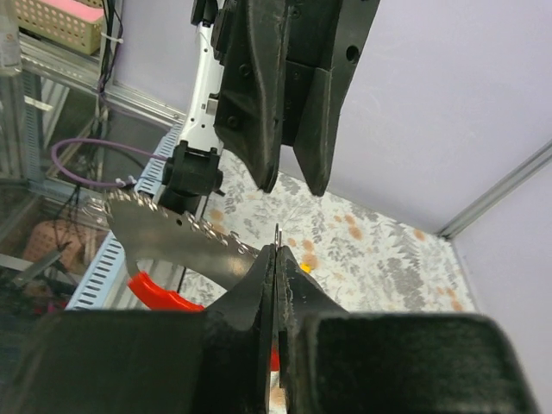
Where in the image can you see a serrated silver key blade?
(172,241)

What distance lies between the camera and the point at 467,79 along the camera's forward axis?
0.726 m

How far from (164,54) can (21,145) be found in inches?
13.18

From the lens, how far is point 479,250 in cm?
92.2

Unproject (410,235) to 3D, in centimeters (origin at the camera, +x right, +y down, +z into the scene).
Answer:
(36.1, 6.8, 92.1)

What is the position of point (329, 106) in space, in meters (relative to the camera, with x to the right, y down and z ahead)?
(0.025, -0.051, 0.164)

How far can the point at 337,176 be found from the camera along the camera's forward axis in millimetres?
928

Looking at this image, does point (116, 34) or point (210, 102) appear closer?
point (210, 102)

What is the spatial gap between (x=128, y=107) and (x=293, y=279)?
792 mm

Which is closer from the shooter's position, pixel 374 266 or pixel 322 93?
pixel 322 93

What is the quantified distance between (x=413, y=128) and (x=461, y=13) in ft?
0.820

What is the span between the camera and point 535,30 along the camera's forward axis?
654mm

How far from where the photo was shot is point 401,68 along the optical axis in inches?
28.30

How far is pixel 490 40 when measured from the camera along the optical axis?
0.671 m

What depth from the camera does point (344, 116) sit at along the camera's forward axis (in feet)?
2.640

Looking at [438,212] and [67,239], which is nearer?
[67,239]

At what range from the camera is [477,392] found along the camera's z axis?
3.0cm

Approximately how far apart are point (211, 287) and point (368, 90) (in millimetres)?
544
